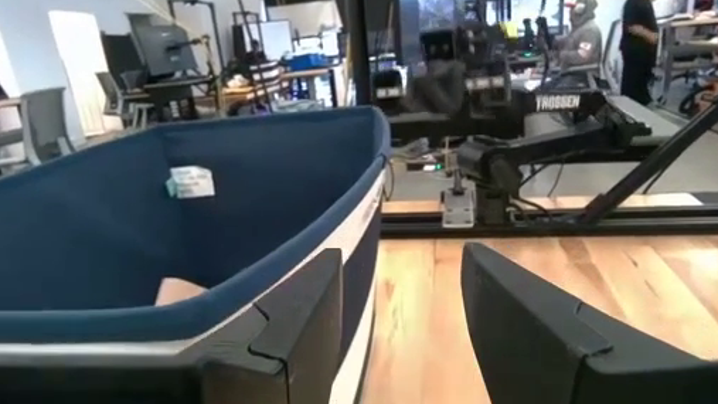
Please report the distance between the lens and the surface at 414,275. Answer in inches. Number only.
26.7
For this image, determine the depth of the surface at 119,264. Answer in inches. Number only.
17.7
Please estimate how far the surface at 414,275 lies from the surface at 645,349. Answer in inches. Number only.
24.6
Straight-line distance, the surface at 456,146 to the surface at 119,264 in inches? Number only.
20.1
Along the viewing direction, how far away is the surface at 647,223 in inches? Number only.
29.0
Tell me how far into the scene the surface at 456,146 sits, measured from the camera. Answer in inches. Number only.
29.2
How far is the surface at 179,40 from where the picture was taken in inches? Number only.
191.6
Is the distance from the camera to the surface at 198,87 smaller than the distance from the camera to the surface at 645,349? True or false?
False.
